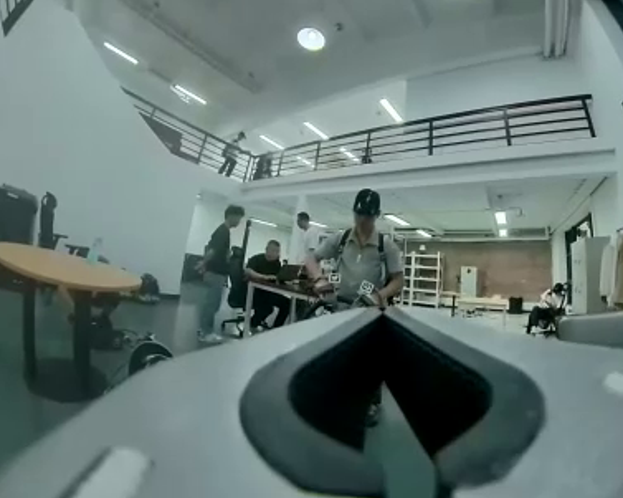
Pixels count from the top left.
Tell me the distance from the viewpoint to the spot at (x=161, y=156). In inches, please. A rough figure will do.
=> Maybe 143 inches.
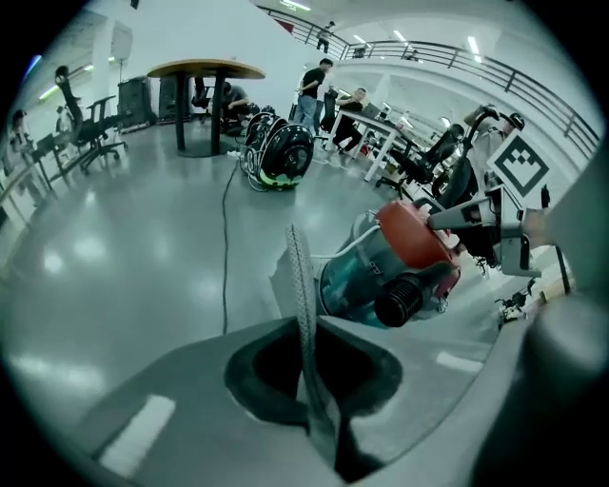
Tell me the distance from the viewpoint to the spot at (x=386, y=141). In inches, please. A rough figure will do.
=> Maybe 49 inches.
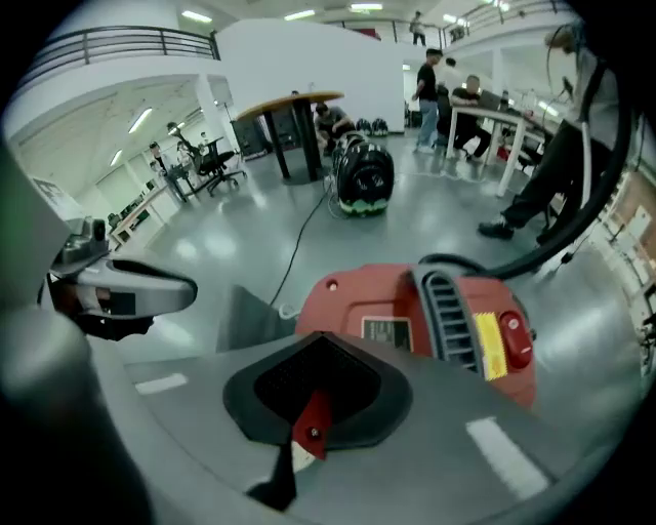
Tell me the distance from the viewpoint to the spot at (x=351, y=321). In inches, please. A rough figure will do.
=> Maybe 5 inches.
